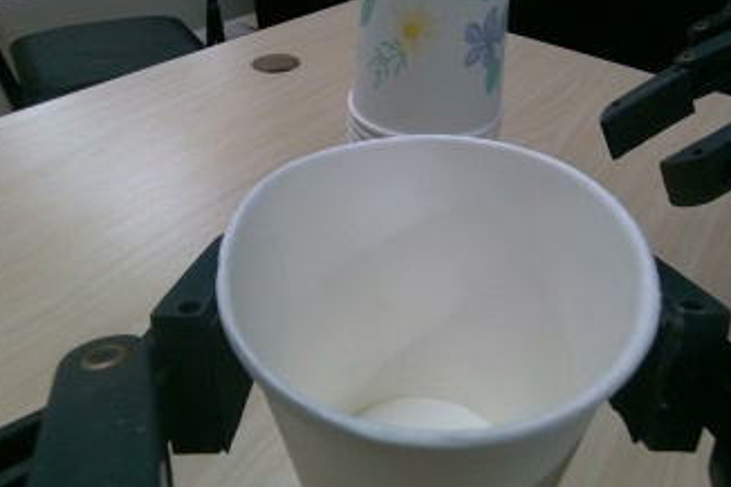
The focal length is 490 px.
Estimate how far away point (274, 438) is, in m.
0.209
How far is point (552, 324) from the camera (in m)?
0.090
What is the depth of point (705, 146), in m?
0.171
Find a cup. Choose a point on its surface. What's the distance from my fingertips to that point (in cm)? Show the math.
Where the fingertips would meet: at (411, 257), depth: about 11.4 cm
Cup: at (431, 281), depth: about 10.8 cm
Forward = object depth - fingertip depth = 10.8 - 11.4 = -0.6 cm
Right of the fingertips: about 0.4 cm
Down from the fingertips: about 0.5 cm
Total distance = sqrt(forward^2 + right^2 + down^2) = sqrt((-0.6)^2 + 0.4^2 + 0.5^2) = 0.9 cm
